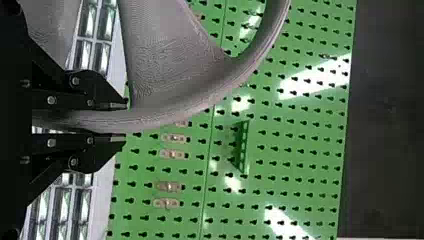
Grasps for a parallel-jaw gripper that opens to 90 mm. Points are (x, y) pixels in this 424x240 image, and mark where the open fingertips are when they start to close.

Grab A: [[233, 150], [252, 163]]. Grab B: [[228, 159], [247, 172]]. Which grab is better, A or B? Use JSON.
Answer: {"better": "A", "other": "off_balance"}

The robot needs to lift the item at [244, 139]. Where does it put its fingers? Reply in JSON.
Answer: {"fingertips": [[233, 149], [255, 140]]}

